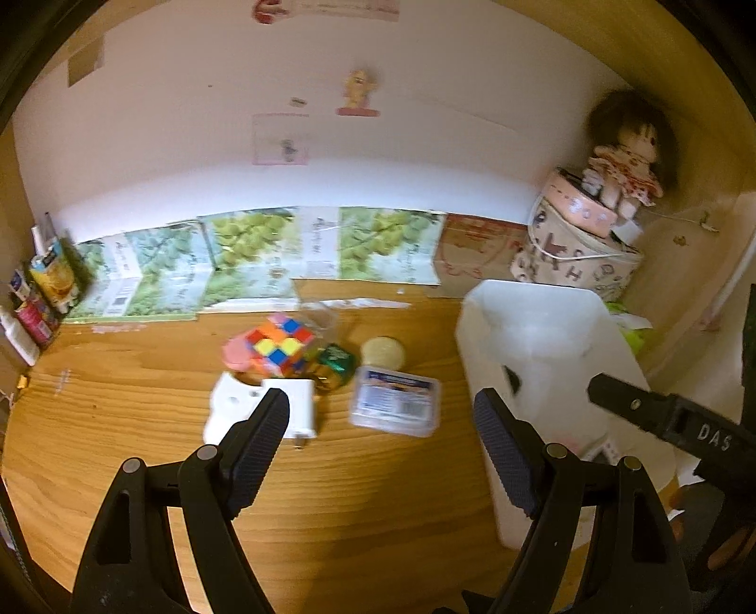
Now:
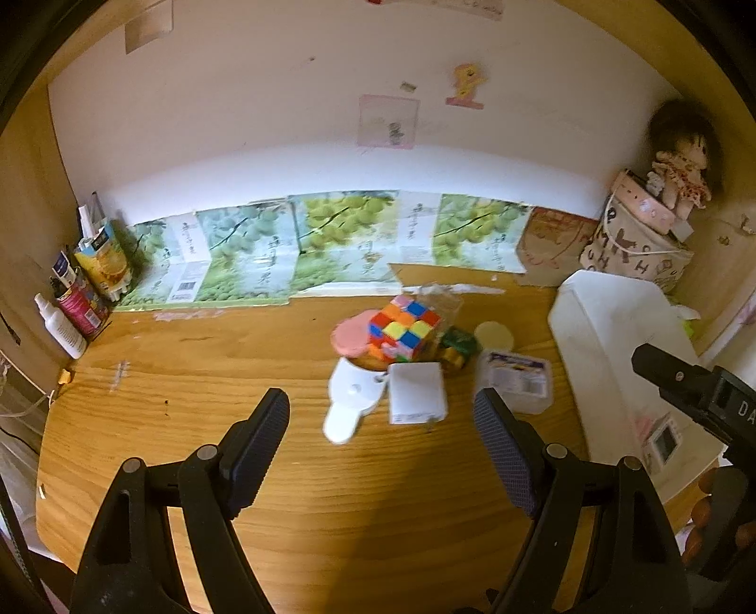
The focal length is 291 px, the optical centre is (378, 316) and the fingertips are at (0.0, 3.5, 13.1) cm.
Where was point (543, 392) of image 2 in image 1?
[425, 414]
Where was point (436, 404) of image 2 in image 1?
[304, 421]
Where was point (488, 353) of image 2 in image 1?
[365, 371]
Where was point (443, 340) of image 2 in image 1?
[321, 357]
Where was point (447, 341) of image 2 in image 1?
[323, 358]
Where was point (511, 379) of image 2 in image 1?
[387, 400]
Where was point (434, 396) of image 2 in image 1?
[304, 413]
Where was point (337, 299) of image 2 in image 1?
[236, 315]
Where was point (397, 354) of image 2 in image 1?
[272, 370]
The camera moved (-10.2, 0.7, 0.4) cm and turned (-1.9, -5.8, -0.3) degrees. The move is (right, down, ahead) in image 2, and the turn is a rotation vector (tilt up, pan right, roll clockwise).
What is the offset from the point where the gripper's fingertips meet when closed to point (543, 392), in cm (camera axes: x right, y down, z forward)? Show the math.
Same point in image 1: (425, 414)
Lens distortion: too large to triangulate
Estimated depth ≈ 26.6 cm
Right of the camera ≈ 17.5 cm
Down from the camera ≈ 8.1 cm
Offset = (right, down, depth) - fingertips = (17.5, 8.1, 26.6) - (0.0, 3.5, 13.1) = (17.5, 4.6, 13.5) cm
Between the fingers? no
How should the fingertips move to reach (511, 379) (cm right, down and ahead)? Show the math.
Same point in image 1: (387, 400)
Lens distortion: too large to triangulate
Estimated depth ≈ 27.6 cm
Right of the camera ≈ 13.9 cm
Down from the camera ≈ 6.7 cm
Offset = (right, down, depth) - fingertips = (13.9, 6.7, 27.6) - (0.0, 3.5, 13.1) = (13.9, 3.2, 14.5) cm
Between the fingers? no
